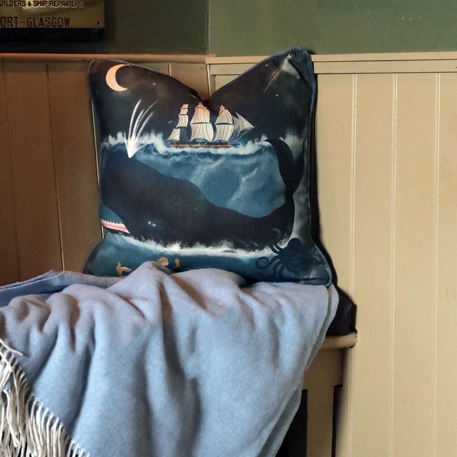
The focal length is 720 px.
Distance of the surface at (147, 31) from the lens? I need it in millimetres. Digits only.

1665

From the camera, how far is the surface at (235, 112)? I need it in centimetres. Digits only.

147.6

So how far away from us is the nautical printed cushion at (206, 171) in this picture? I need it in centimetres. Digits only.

146.2

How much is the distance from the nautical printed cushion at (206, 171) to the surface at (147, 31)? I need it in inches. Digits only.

16.7

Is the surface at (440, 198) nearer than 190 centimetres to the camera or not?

Yes.

